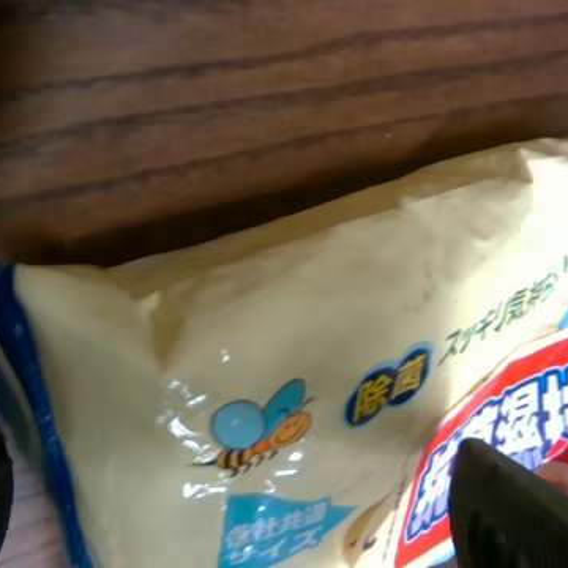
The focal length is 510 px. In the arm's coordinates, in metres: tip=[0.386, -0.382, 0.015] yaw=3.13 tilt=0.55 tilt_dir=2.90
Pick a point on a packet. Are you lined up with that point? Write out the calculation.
Packet: pixel (243, 384)
Where the gripper would land: (214, 466)
Error right in the image ~ 0.000 m
Error up in the image ~ 0.027 m
Image right, in the arm's axes = (cos(yaw), sin(yaw)) = (cos(3.13), sin(3.13)) = (-1.000, 0.012)
Image up, in the arm's axes = (-sin(yaw), cos(yaw)) = (-0.012, -1.000)
Move = error right * image right + error up * image up = 0.000 * (-1.000, 0.012) + 0.027 * (-0.012, -1.000) = (0.000, -0.027) m
Goal = tip + move = (0.386, -0.382) + (0.000, -0.027) = (0.386, -0.409) m
Distance to move = sqrt(0.000**2 + (-0.027)**2) = 0.027 m
Lined up (within 0.02 m)? 0.027 >= 0.02, so no
